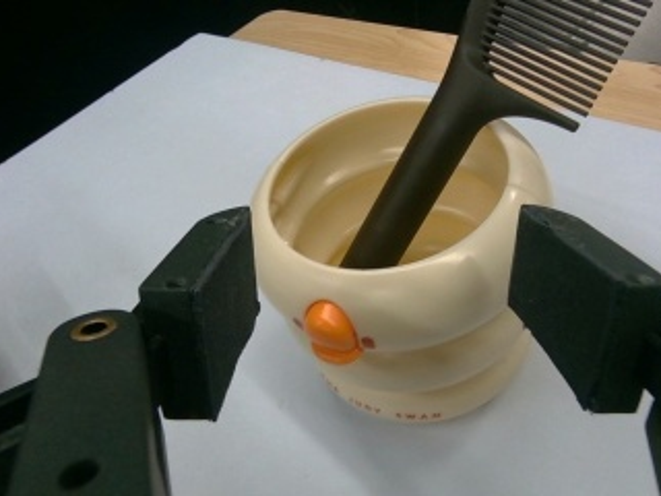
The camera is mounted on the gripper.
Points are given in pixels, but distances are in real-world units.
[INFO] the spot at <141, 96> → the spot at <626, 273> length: 18.7 in
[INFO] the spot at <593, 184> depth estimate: 9.6 in
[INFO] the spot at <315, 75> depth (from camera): 15.6 in
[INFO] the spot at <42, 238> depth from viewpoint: 13.6 in
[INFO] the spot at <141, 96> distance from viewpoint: 17.8 in
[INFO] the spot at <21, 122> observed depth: 29.2 in
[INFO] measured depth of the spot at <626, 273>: 2.8 in
